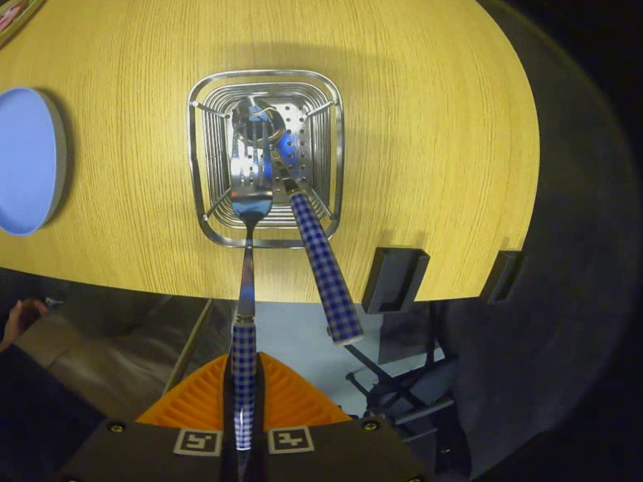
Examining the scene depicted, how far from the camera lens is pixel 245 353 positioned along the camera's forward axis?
4.44 inches

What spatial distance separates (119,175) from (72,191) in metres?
0.07

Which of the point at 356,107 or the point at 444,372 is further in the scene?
the point at 444,372

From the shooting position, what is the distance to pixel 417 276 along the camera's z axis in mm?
259

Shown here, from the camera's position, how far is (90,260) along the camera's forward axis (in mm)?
228

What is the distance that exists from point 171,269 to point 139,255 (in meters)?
0.04

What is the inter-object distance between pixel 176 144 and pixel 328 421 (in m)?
0.24

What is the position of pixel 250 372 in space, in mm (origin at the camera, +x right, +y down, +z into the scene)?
(-29, 69, 108)

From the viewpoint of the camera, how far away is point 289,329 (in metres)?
1.10

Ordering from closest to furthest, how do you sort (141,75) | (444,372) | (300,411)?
(300,411) → (141,75) → (444,372)

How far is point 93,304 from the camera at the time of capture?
33.6 cm

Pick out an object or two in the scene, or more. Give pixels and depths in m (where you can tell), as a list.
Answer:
- wire cutlery holder [206, 157]
- fork [249, 190]
- spoon [318, 256]: 0.118 m

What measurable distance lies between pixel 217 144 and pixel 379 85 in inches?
6.07

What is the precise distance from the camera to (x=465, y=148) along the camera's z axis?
8.99 inches

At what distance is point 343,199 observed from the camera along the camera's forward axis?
23.8cm

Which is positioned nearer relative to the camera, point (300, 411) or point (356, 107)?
point (300, 411)

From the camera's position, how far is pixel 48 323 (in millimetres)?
243

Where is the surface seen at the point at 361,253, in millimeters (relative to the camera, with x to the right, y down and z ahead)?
(39, 13, 262)
